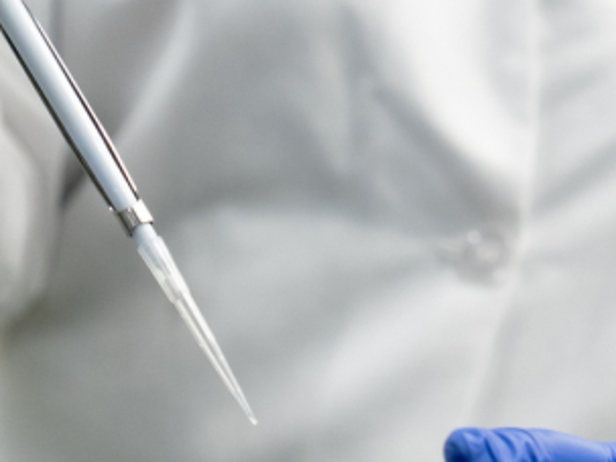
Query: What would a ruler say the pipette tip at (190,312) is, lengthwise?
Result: 5.5 centimeters
